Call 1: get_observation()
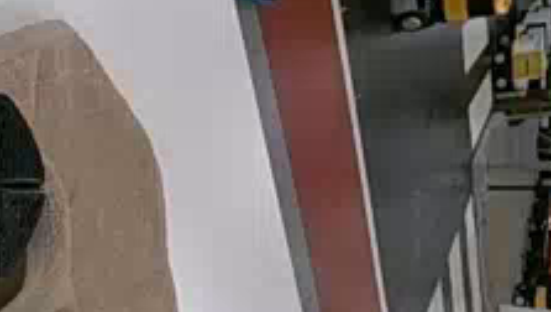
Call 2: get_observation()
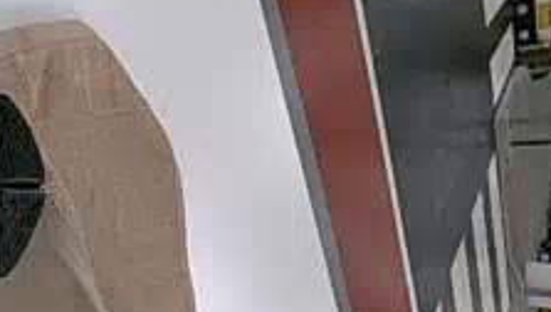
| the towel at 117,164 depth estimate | 403 millimeters |
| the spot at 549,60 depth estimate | 8343 millimeters |
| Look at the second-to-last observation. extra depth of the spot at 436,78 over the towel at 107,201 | 4823 millimeters |
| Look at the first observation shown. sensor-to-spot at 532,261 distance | 10487 millimeters |
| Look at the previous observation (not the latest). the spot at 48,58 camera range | 366 millimeters |
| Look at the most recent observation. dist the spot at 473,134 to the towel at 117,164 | 5625 millimeters |
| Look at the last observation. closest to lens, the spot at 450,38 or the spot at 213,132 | the spot at 213,132 |
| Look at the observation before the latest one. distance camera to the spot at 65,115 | 381 millimeters |
